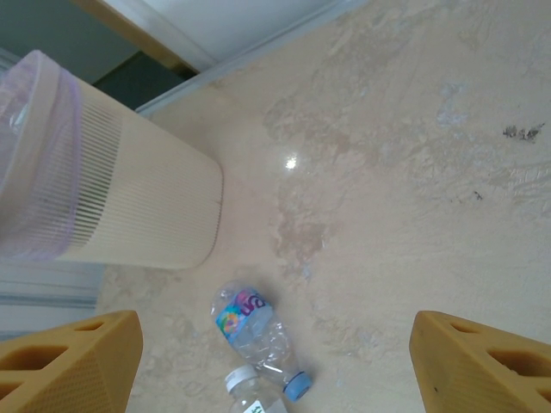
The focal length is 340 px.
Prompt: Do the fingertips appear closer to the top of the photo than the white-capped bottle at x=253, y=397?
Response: Yes.

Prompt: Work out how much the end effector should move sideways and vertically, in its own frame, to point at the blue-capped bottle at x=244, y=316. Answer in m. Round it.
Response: Aligning the claw with the blue-capped bottle at x=244, y=316 in the gripper's frame takes 0.04m to the left and 0.24m down.

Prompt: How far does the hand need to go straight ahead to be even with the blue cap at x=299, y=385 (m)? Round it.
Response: Looks like 0.18m.

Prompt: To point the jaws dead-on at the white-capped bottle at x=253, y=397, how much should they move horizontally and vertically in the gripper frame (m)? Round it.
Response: It's 0.03m to the left and 0.31m down in the gripper's frame.

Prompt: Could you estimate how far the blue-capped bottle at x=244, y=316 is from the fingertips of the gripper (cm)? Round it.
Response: Looks like 35cm.

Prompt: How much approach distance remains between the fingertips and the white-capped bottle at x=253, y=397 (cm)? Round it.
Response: About 18cm.

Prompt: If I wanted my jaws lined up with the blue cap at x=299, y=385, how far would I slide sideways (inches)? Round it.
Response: Approximately 1in to the right.

